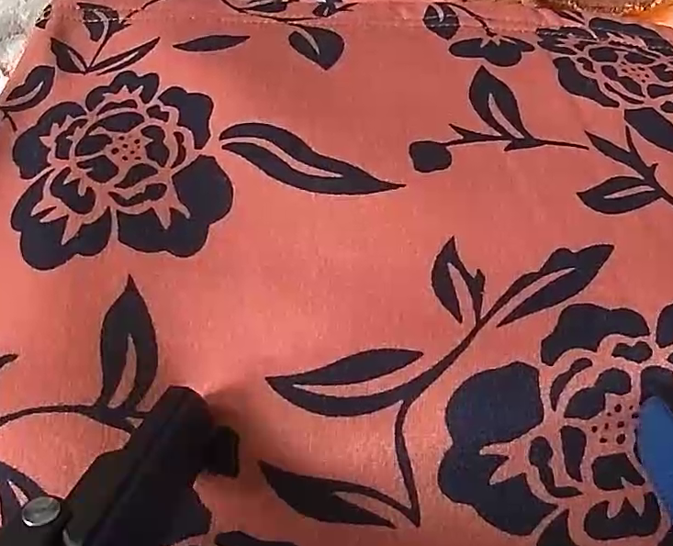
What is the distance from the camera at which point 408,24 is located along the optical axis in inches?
7.37

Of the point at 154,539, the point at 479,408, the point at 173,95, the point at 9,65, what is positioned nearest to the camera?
the point at 154,539

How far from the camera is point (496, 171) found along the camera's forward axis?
142mm

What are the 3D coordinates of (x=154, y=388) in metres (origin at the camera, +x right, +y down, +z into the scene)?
(-0.040, 0.025, 0.116)

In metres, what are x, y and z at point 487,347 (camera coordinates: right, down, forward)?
(0.031, 0.016, 0.115)

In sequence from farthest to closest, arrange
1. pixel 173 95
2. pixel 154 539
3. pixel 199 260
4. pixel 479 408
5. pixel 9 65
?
pixel 9 65 → pixel 173 95 → pixel 199 260 → pixel 479 408 → pixel 154 539

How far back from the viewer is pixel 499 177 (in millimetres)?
141

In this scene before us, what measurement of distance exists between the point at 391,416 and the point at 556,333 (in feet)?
0.13

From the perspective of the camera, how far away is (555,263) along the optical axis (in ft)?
0.41

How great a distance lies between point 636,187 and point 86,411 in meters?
0.15

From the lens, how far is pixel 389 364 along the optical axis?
11.5cm

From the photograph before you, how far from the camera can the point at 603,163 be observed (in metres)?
0.14

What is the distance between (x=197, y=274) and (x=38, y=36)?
13.9 centimetres

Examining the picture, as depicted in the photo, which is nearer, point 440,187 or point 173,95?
point 440,187

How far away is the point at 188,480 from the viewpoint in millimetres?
99

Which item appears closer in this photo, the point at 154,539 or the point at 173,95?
the point at 154,539

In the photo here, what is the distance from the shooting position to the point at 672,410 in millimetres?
90

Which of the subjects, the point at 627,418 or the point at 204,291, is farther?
the point at 204,291

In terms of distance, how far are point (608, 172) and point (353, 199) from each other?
0.07 m

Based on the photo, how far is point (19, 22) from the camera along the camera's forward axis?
0.25 meters

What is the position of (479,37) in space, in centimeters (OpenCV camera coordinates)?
(4.8, -8.2, 17.9)

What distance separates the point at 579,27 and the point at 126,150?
16.5cm

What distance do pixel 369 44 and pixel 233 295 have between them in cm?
10.2
